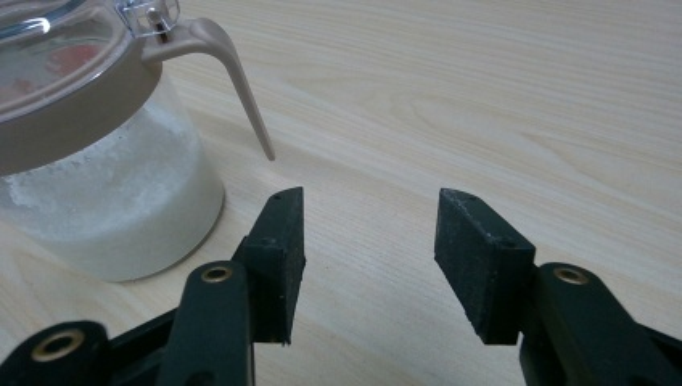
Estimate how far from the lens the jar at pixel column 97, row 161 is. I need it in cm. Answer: Roughly 11 cm.
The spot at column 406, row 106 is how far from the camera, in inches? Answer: Roughly 9 in.
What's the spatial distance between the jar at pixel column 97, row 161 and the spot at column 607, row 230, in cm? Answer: Roughly 21 cm.
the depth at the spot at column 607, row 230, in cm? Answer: Roughly 16 cm.
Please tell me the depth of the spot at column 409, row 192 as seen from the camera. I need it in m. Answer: Roughly 0.18 m.
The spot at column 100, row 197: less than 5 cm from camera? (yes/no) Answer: No.
